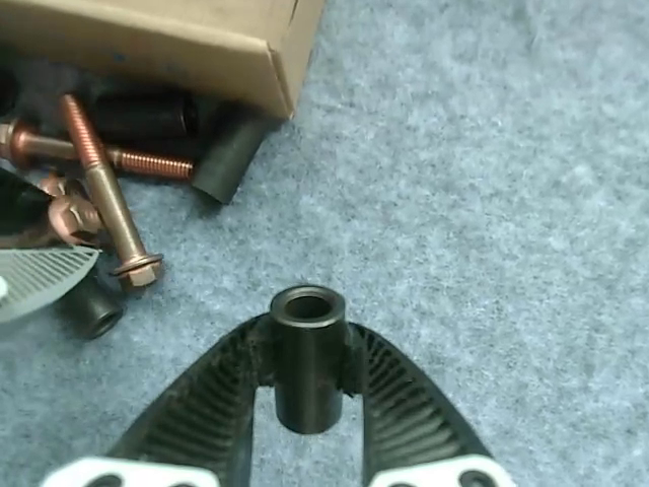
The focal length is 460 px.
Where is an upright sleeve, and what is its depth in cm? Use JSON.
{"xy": [306, 380], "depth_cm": 11.4}
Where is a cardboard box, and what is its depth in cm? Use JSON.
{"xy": [204, 46], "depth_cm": 13.6}
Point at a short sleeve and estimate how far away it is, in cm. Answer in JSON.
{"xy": [96, 314], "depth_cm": 16.7}
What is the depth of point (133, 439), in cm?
7.9
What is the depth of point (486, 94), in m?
0.184
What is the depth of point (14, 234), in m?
0.169
